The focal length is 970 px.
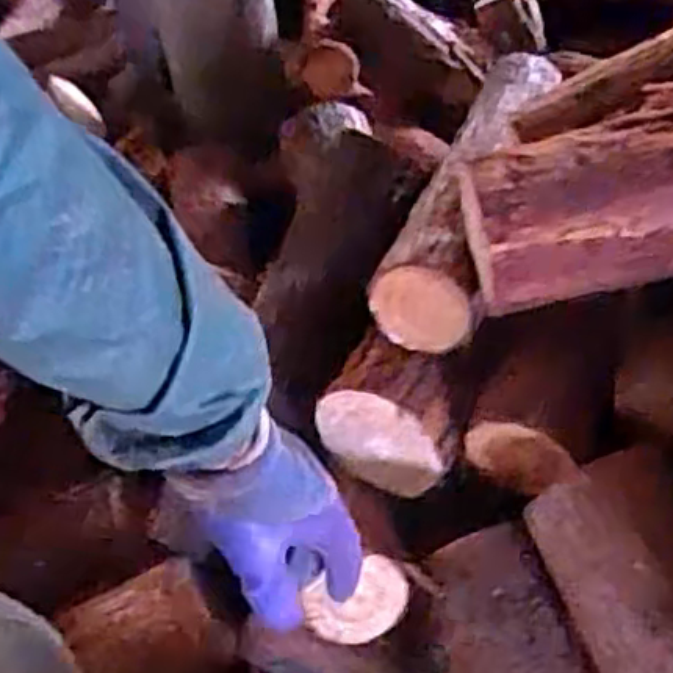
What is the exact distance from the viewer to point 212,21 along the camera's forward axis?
1365 mm

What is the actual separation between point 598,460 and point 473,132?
45.0 centimetres

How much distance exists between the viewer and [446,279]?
89.8cm

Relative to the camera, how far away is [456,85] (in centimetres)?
145.7

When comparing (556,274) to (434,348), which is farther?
(434,348)

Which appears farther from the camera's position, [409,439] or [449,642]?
[409,439]

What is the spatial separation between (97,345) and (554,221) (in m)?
0.464

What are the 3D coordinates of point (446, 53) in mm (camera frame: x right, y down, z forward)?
(162, -402, 1428)

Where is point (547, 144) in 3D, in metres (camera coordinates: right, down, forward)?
(0.177, -0.160, 0.814)

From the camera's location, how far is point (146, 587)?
99.7 cm

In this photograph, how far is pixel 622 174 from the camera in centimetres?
78.2

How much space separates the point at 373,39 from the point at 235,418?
108.3 cm

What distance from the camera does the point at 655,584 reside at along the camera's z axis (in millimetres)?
784

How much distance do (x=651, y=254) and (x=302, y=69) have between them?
0.766 meters

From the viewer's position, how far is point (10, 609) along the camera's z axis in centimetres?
60.2

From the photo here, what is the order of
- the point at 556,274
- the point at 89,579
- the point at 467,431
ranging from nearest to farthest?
1. the point at 556,274
2. the point at 467,431
3. the point at 89,579

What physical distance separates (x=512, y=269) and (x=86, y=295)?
0.460m

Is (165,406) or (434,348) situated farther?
(434,348)

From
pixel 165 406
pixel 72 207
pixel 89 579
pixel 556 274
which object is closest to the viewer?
pixel 72 207

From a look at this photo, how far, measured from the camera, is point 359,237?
1181 mm

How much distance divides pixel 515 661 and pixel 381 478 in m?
0.242

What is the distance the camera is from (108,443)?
19.93 inches

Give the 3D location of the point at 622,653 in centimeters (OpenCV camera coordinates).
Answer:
(23.9, 26.6, 77.3)
